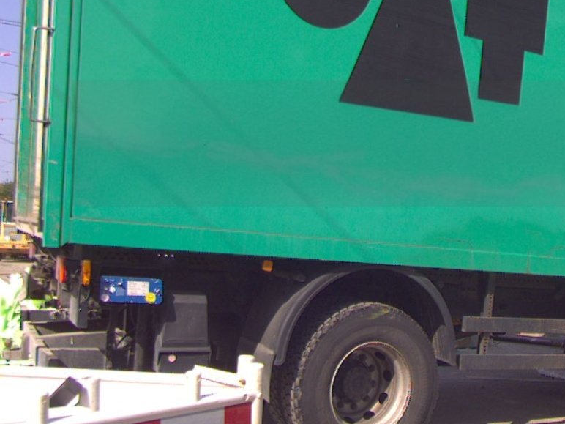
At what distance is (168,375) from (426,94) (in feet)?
10.8

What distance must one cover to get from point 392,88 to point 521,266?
2.24 m

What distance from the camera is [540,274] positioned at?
591cm

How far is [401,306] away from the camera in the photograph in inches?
179

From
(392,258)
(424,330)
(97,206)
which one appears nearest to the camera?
(97,206)

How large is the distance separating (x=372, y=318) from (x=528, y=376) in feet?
10.1

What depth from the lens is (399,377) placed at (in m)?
4.58

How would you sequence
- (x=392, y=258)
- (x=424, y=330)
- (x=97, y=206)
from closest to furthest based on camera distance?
(x=97, y=206), (x=424, y=330), (x=392, y=258)

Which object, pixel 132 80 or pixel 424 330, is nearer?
pixel 132 80

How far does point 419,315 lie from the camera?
4608 mm

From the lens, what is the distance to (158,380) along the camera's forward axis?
6.07m

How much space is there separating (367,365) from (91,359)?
1.75m

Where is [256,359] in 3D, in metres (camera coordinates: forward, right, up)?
(4.22, -0.15, -0.83)

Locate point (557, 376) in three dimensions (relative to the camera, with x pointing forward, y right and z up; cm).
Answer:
(684, 272, -155)

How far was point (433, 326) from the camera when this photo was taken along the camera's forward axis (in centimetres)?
482

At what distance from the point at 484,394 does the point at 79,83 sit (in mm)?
4101

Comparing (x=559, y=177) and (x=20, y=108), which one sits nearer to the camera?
(x=559, y=177)

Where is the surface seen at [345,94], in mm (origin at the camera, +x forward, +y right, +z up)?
(4268, 368, 657)

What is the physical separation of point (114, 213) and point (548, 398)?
4.04 m

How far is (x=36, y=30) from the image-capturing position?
3.63 m

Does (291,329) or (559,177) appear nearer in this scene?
(291,329)

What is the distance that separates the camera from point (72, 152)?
12.1 feet

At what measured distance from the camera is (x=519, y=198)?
484 centimetres
